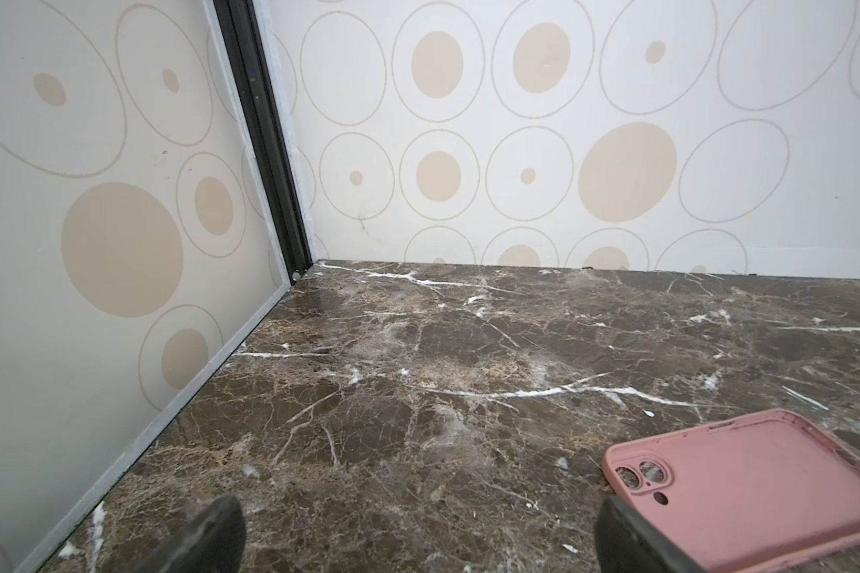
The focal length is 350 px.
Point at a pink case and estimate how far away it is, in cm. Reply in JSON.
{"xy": [768, 493], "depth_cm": 20.7}
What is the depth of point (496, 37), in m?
0.373
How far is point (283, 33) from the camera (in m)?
0.403
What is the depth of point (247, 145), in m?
0.442
